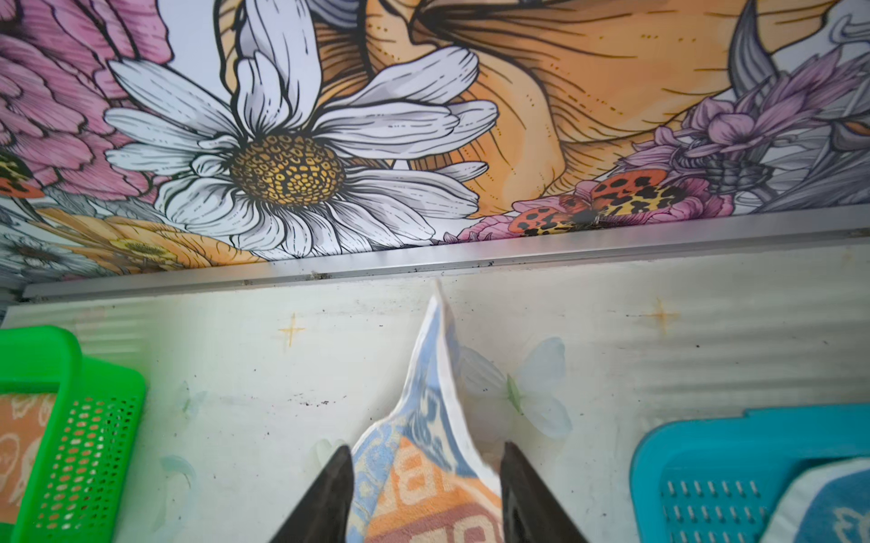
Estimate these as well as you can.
(1) Would a person carrying the green basket seen at (70, 500) over to the blue basket seen at (714, 472) have to move it toward the right or the left side of the photo?
Solution: Right
(2) moving the gripper 0.11 m forward: do the fingertips end up short of the blue basket seen at (714, 472)? True or false?
Solution: False
